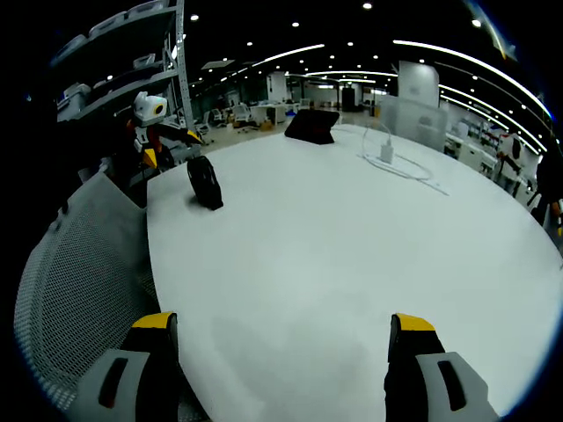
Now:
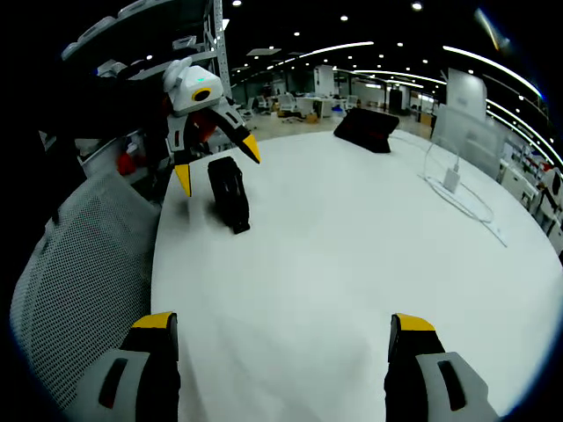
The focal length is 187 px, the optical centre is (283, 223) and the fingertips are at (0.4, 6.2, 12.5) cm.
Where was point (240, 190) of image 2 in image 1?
[213, 179]
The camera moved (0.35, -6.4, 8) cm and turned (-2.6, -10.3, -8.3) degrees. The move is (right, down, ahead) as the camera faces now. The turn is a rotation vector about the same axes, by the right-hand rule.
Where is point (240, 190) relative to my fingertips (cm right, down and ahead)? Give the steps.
In image 1: (213, 179)
Lens distortion: too large to triangulate
Estimated depth ≈ 24.8 cm
Right of the camera ≈ -5.9 cm
Down from the camera ≈ -4.5 cm
From the fingertips = (right, down, depth) − fingertips = (-5.9, -4.5, 24.8) − (0.4, 6.2, 12.5) = (-6.3, -10.7, 12.3) cm
Between the fingers? no
